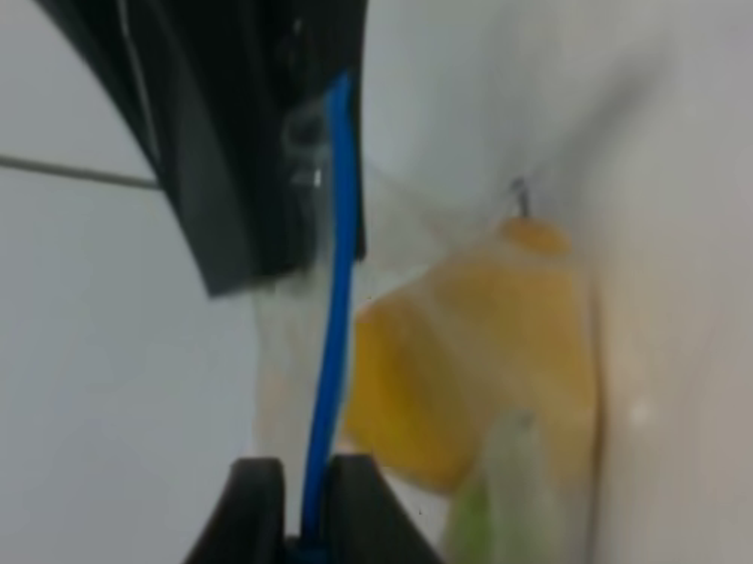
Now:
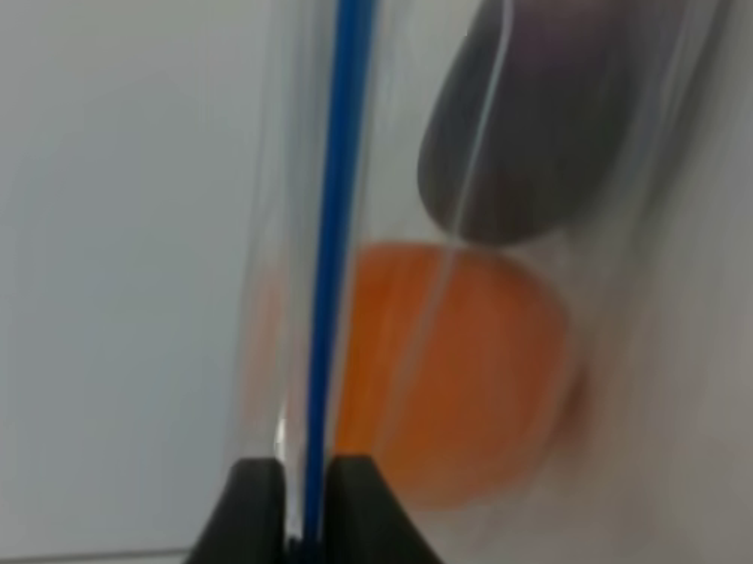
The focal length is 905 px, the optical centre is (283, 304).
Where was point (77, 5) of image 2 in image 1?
[35, 466]
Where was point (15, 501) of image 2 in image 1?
out of view
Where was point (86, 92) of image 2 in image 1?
[30, 543]
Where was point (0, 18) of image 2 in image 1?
out of view
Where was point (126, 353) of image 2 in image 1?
out of view
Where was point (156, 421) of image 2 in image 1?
out of view
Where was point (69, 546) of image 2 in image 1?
out of view
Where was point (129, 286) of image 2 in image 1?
out of view
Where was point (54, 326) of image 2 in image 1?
out of view
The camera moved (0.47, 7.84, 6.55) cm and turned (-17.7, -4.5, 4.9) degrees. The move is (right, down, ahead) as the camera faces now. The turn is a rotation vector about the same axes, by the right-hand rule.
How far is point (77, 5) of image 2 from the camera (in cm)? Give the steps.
Same point in image 1: (35, 466)
Lens distortion: small
Without the rotation = (35, 466) rotated by (17.7, 4.5, -4.9) degrees = (115, 201)
Parallax in y = 201 - 5 = 196 px
Pixels from centre = 201 - 304 = -103 px
Depth = (focal length * move down - pixels from centre * move ahead) / parallax = (905 * 7.84 - (-103) * 6.55) / 196 = (7095.2 - (-674.65)) / 196 = 7769.85 / 196 = 39.6 cm
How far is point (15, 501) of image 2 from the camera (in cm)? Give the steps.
Same point in image 1: out of view, so can't triangulate
Depth ≈ 43.1 cm
